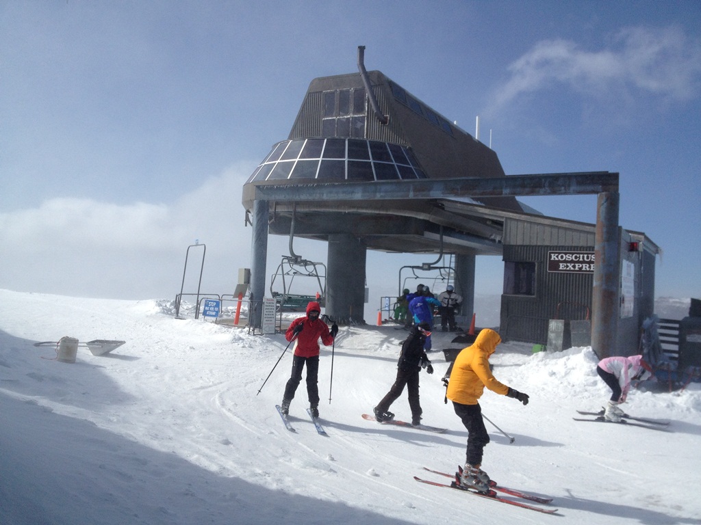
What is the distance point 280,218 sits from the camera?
21766 millimetres

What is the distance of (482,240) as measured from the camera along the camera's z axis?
26.5 m

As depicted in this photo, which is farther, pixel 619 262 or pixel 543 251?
pixel 543 251

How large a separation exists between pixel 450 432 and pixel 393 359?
5565mm

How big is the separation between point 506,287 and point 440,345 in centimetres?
263

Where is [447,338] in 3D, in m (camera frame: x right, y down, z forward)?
(3.03, 2.38, 16.70)

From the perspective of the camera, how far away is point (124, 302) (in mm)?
20266

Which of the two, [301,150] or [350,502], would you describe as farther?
[301,150]

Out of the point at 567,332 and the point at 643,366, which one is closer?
the point at 643,366

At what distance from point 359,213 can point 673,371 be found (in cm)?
1181

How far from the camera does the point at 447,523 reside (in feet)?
14.0

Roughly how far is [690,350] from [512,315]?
488 centimetres

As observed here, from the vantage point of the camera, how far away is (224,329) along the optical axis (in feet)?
47.5

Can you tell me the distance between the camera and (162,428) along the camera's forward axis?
6.25 m

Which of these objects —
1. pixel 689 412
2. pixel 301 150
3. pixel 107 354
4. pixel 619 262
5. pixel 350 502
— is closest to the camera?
pixel 350 502

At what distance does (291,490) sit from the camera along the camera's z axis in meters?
4.70

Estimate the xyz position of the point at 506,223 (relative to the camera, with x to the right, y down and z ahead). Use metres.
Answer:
(4.71, -1.17, 16.17)

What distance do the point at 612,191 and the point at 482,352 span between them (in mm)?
9194

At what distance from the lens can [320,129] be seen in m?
22.9

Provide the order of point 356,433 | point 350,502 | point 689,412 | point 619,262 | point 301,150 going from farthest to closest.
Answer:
point 301,150 > point 619,262 > point 689,412 > point 356,433 > point 350,502

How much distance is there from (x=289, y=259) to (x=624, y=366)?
1139 cm

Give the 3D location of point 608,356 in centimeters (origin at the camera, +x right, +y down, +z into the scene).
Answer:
(587, 214, 1215)

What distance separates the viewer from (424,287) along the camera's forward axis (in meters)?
17.9
